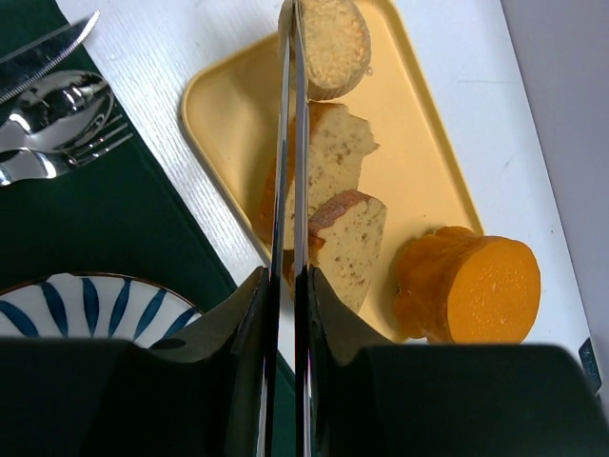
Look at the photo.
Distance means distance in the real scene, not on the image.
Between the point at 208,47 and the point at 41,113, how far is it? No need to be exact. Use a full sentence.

The vector from the point at 41,113 to the point at 208,47 has a length of 5 inches.

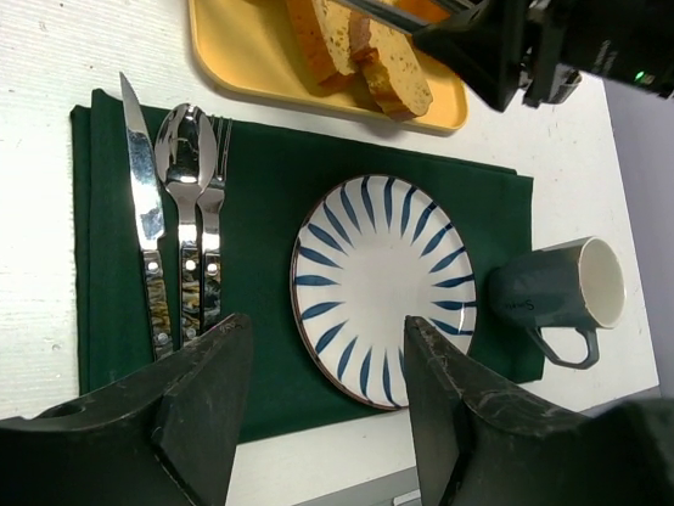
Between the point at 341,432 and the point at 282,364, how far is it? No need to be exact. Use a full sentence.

The vector from the point at 282,364 to the point at 341,432 has a length of 3 inches.

